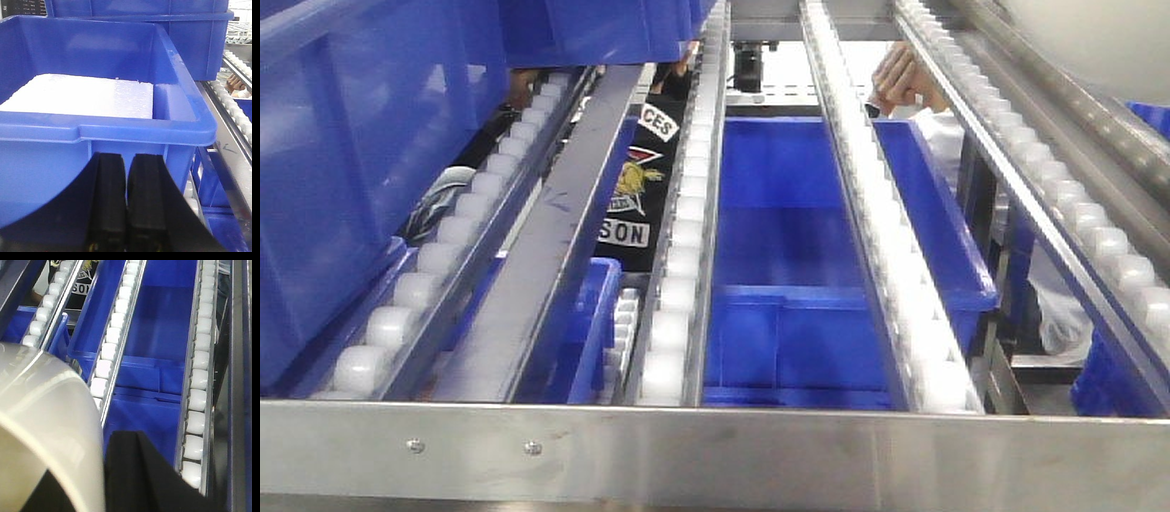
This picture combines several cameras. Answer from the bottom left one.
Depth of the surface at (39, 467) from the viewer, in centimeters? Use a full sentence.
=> The surface at (39, 467) appears at a camera distance of 14.8 cm.
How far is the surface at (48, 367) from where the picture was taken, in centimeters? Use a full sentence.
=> Relative to the camera, the surface at (48, 367) sits at a depth of 11.0 cm.
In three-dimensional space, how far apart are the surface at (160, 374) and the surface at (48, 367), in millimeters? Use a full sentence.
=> The actual distance between the surface at (160, 374) and the surface at (48, 367) is close to 669 mm.
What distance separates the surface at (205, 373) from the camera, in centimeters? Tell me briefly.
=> The surface at (205, 373) sits 43.8 cm from the camera.
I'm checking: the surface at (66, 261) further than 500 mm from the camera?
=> Yes
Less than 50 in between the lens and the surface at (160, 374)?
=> Yes
